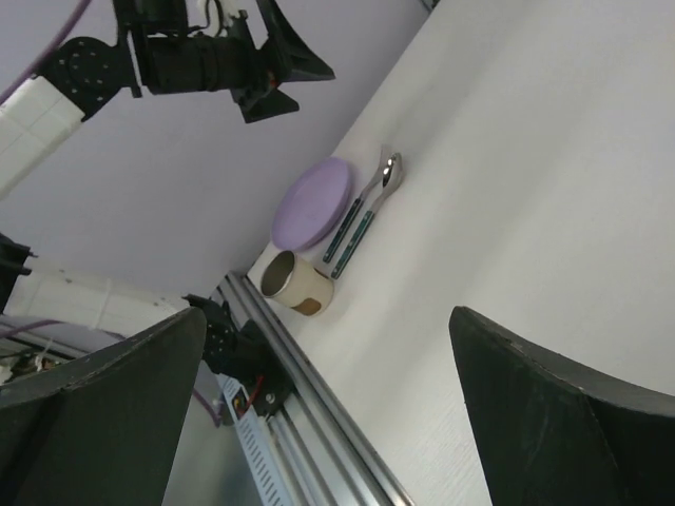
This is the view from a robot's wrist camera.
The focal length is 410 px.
**Where in the image can you see a plate?**
(313, 202)

